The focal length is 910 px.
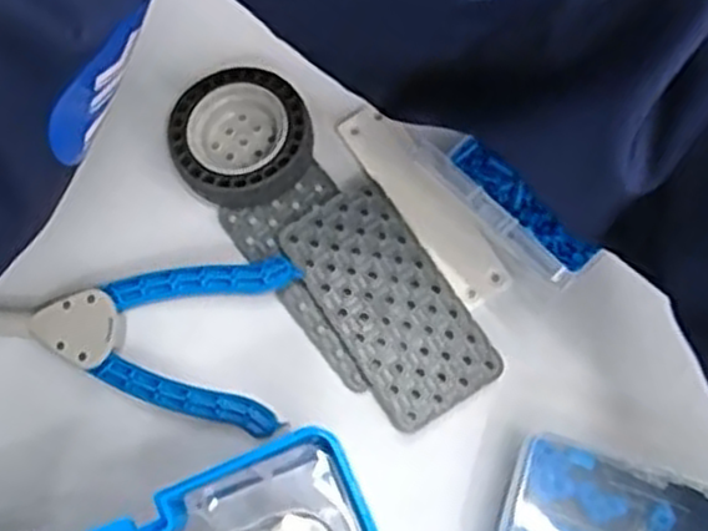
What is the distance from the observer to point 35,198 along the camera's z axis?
28.1 centimetres

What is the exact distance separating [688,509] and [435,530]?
97 millimetres

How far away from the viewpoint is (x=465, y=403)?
376 mm

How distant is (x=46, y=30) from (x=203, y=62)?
0.626 ft

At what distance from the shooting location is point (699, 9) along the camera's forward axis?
239mm

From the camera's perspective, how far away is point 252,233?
39.6 cm

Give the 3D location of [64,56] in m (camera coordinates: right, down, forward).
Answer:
(-0.076, -0.055, 0.238)

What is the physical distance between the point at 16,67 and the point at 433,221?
0.667 feet

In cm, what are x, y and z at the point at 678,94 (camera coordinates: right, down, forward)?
(8.7, -4.6, 24.7)

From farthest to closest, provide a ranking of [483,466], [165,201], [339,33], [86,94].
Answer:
[165,201] → [483,466] → [339,33] → [86,94]

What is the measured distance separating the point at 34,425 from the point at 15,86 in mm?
183

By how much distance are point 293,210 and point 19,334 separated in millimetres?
128

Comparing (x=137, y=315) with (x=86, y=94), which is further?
(x=137, y=315)

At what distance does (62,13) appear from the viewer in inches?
9.04

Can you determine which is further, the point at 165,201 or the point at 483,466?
the point at 165,201

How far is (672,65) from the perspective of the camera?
0.809ft

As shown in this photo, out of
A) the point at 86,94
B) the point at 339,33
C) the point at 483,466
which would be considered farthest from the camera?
the point at 483,466

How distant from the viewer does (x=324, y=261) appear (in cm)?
38.4

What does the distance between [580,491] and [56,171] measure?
22.2 cm

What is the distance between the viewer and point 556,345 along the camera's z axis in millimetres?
382

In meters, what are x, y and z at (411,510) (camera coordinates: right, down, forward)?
(0.024, 0.100, 0.370)

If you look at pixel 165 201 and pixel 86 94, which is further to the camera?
pixel 165 201

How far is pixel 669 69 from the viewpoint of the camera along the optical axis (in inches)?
9.75
